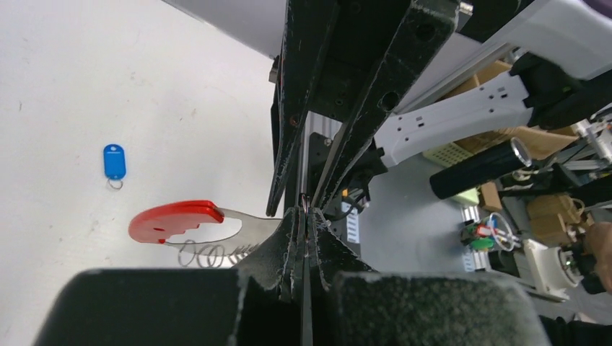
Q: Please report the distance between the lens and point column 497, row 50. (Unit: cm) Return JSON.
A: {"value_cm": 68.3}
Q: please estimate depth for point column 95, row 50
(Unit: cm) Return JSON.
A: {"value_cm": 42.6}
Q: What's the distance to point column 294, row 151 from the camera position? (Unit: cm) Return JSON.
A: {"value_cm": 16.3}
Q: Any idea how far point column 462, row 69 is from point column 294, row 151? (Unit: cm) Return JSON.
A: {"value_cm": 73.6}
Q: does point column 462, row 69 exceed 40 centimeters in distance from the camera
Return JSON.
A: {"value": true}
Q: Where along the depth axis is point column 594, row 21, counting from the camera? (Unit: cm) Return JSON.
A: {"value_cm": 27.5}
